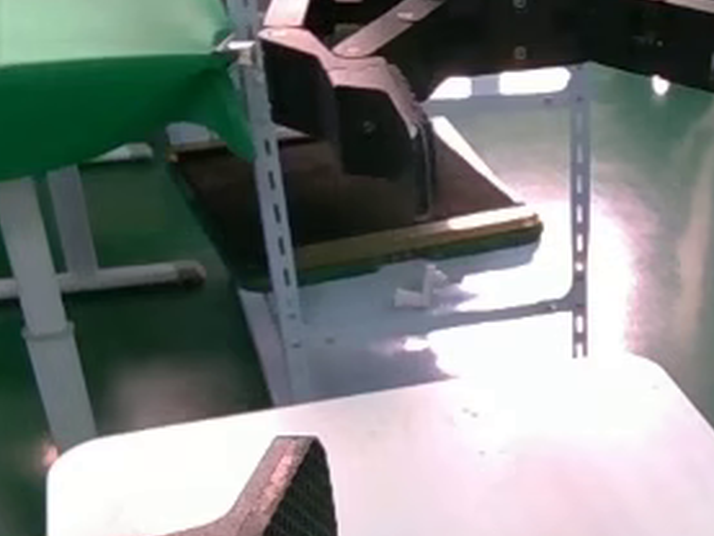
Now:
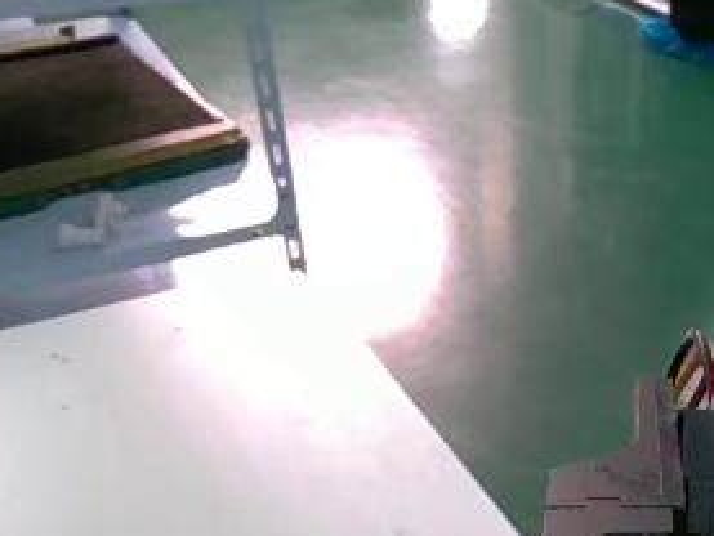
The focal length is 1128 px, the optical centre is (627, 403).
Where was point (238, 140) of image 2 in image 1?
[535, 224]
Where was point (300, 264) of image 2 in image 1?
[582, 337]
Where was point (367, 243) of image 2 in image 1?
[607, 316]
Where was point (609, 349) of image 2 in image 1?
out of view
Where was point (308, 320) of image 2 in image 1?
[659, 400]
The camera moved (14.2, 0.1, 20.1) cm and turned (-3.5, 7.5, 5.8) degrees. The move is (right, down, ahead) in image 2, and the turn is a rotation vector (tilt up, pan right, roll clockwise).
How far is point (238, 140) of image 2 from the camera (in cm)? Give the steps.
Match in image 1: (535, 224)
Lens distortion: small
With the camera's turn undone = (535, 224) rotated by (3.5, -7.5, -5.8) degrees = (360, 166)
Shift in x = 360 - 238 = 122 px
Pixels from centre = 360 - 627 = -267 px
Depth = (focal length * move right - pixels from centre * move ahead) / shift = (1128 * 14.2 - (-267) * 20.1) / 122 = (16017.6 - (-5366.7)) / 122 = 21384.3 / 122 = 175.3 cm
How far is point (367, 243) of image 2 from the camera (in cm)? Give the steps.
Match in image 1: (607, 316)
Lens distortion: small
With the camera's turn undone = (607, 316) rotated by (3.5, -7.5, -5.8) degrees = (445, 255)
Shift in x = 445 - 367 = 78 px
Pixels from centre = 445 - 627 = -182 px
Depth = (focal length * move right - pixels from centre * move ahead) / shift = (1128 * 14.2 - (-182) * 20.1) / 78 = (16017.6 - (-3658.2)) / 78 = 19675.8 / 78 = 252.3 cm
